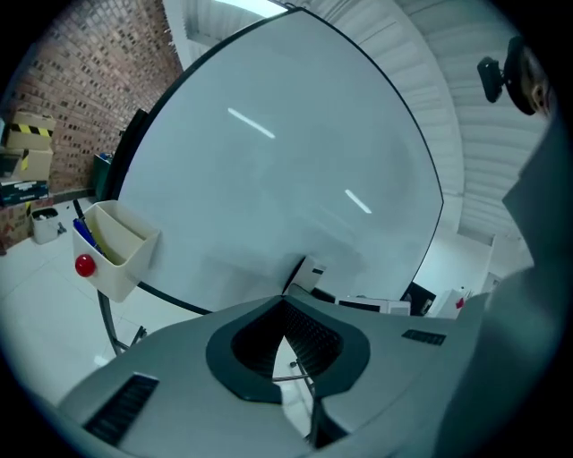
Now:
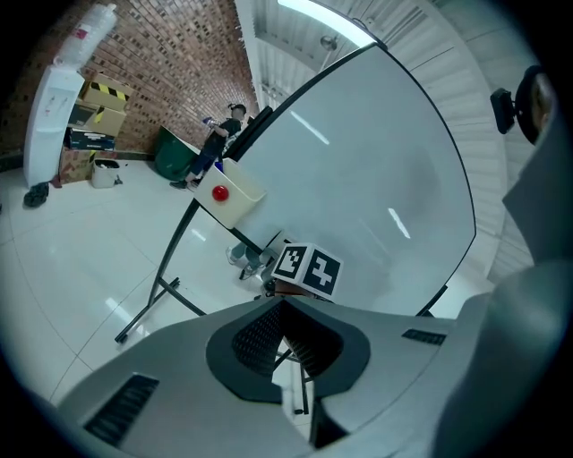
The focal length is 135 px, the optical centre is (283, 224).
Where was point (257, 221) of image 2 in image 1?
[163, 271]
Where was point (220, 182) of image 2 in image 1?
[85, 247]
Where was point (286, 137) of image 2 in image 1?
[165, 145]
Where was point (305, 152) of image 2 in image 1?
[195, 159]
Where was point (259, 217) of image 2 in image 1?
[163, 266]
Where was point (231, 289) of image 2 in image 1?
hidden
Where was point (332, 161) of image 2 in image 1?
[239, 161]
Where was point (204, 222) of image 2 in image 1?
hidden
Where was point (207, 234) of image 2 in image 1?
hidden
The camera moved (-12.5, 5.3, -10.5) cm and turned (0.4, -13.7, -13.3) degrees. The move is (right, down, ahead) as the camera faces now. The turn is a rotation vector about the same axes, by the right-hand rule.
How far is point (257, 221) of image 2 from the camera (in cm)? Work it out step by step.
Same point in image 1: (163, 271)
Lens distortion: too large to triangulate
Estimated depth ≈ 36.4 cm
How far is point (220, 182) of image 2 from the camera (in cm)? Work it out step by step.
Same point in image 1: (85, 247)
Lens distortion: too large to triangulate
Estimated depth ≈ 23.8 cm
